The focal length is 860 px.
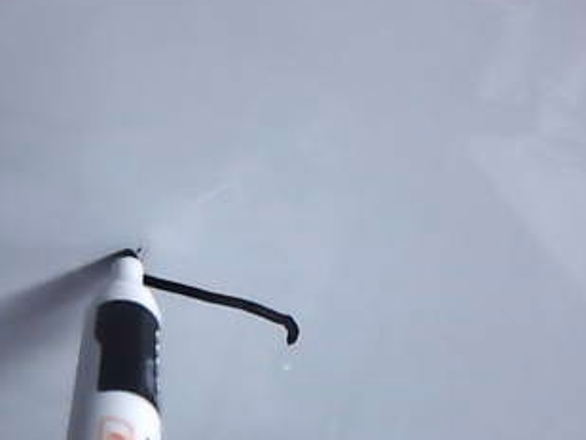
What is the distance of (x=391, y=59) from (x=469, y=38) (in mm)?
14

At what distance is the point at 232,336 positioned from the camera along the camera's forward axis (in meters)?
0.19

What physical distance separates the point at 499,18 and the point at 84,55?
0.08 m

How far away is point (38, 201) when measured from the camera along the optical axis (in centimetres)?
18.2

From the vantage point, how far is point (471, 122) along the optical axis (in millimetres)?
176

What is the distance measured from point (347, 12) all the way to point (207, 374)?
8.3 cm

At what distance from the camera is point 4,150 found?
0.18 meters

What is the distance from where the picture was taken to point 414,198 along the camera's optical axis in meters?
0.18

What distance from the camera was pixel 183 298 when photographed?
0.618 ft

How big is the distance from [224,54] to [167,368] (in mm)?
71

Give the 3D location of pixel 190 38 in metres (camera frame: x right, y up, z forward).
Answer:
(-0.020, 0.035, 0.172)

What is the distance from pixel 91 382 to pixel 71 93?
0.08m

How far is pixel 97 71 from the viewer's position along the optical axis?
17.4 centimetres

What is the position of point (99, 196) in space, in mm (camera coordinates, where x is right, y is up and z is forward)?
(-41, 5, 181)

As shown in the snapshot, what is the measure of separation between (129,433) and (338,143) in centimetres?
8.6

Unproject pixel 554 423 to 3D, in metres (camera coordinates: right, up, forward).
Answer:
(0.057, -0.045, 0.196)

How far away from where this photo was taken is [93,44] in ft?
0.56

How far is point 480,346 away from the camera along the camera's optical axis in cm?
19.0
